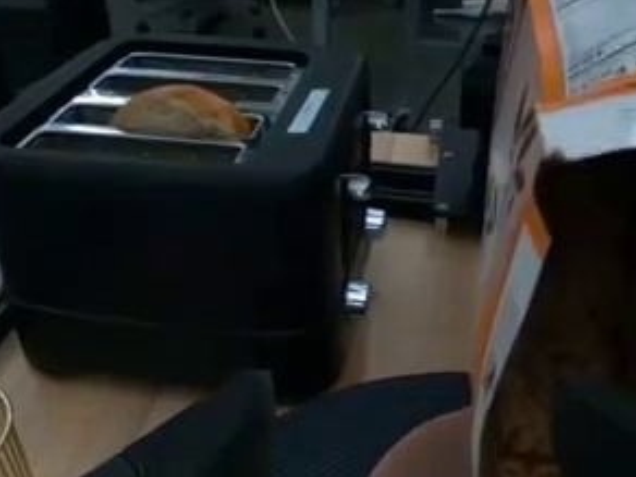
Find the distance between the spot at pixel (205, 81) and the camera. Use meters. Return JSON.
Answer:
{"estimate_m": 0.529}
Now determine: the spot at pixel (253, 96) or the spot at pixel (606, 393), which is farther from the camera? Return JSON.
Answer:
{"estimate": "spot at pixel (253, 96)"}
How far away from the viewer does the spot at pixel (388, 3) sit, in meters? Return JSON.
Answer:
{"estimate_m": 3.859}
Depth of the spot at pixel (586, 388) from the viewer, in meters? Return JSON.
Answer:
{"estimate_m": 0.094}
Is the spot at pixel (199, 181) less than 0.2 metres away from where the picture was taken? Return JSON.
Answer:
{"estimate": false}
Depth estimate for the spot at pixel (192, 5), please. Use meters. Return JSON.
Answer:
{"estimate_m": 3.759}
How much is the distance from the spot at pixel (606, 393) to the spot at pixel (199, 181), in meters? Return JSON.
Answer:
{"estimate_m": 0.326}
